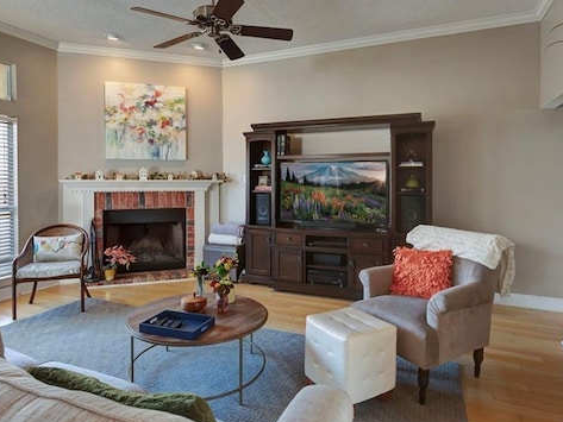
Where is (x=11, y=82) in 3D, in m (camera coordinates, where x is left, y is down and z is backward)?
(3.21, -1.53, -4.23)

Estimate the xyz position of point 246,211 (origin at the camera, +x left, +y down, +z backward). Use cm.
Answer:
(45, 0, -482)

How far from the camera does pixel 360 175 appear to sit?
440cm

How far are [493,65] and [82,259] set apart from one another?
190 inches

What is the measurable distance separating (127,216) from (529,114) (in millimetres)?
4979

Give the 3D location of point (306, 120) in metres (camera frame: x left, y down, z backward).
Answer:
(-0.31, -1.15, -4.66)

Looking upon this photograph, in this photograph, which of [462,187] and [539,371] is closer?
[539,371]

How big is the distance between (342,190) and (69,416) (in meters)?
4.01

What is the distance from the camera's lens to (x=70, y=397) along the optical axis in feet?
2.44

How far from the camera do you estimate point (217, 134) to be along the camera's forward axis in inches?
212

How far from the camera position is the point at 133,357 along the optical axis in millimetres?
2618

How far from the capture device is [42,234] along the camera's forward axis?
4439mm

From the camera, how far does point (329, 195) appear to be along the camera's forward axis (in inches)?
179

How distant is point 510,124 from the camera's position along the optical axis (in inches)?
158

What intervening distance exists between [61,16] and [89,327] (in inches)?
128

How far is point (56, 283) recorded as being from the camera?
15.7ft

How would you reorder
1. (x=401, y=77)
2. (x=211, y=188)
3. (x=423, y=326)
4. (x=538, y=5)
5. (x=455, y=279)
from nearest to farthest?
1. (x=423, y=326)
2. (x=455, y=279)
3. (x=538, y=5)
4. (x=401, y=77)
5. (x=211, y=188)

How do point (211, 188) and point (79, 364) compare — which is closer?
point (79, 364)

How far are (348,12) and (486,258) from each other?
9.01 feet

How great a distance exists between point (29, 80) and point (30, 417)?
4.91 meters

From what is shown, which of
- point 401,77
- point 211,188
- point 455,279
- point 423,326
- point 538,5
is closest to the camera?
point 423,326

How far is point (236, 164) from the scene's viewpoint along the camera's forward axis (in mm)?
5361
